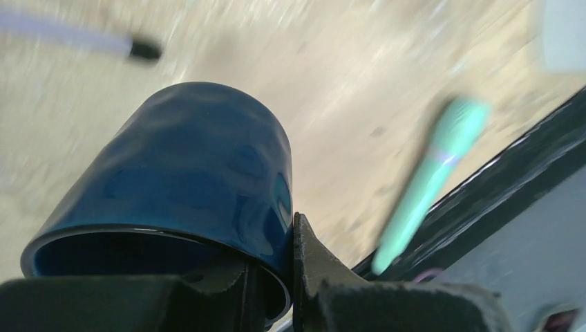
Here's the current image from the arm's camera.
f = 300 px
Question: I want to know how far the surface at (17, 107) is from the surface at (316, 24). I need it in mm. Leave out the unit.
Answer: 269

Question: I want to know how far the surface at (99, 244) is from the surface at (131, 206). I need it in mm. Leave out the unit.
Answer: 54

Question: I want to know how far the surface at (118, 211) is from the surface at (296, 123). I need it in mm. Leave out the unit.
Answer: 243

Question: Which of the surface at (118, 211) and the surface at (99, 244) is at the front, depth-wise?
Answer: surface at (118, 211)

